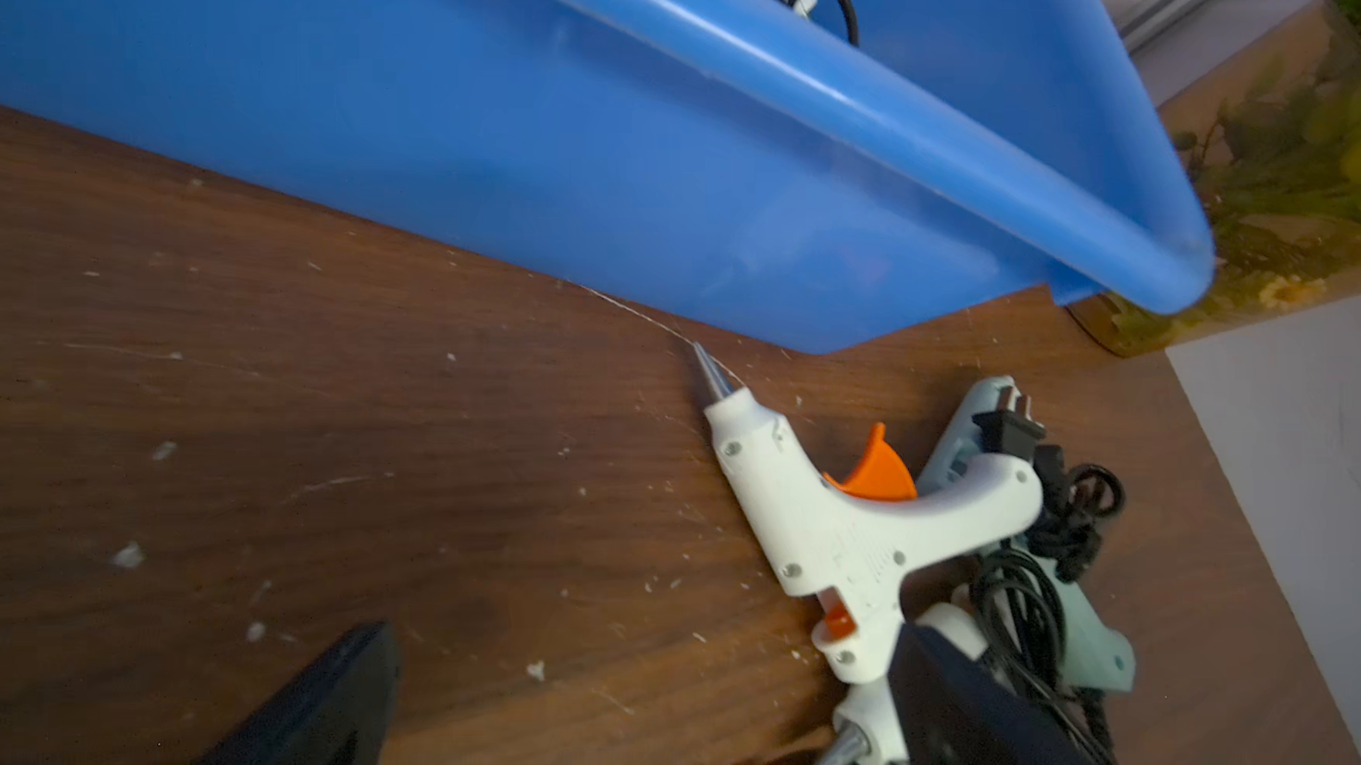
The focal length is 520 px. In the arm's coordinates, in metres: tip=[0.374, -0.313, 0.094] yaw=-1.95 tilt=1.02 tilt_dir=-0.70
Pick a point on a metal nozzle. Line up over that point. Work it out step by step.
Metal nozzle: at (717, 382)
Going straight down, the gripper lands at: (520, 629)
Offset right in the image ~ 0.064 m
Offset up in the image ~ 0.077 m
Image right, in the arm's axes = (cos(yaw), sin(yaw)) = (cos(-1.95), sin(-1.95)) = (-0.370, -0.929)
Image up, in the arm's axes = (-sin(yaw), cos(yaw)) = (0.929, -0.370)
Move = offset right * image right + offset up * image up = 0.064 * (-0.370, -0.929) + 0.077 * (0.929, -0.370) = (0.048, -0.088) m
New position = tip + move = (0.374, -0.313) + (0.048, -0.088) = (0.422, -0.401) m
Distance to move = sqrt(0.048**2 + (-0.088)**2) = 0.100 m
Lined up before moving (within 0.02 m)? 0.100 >= 0.02, so no
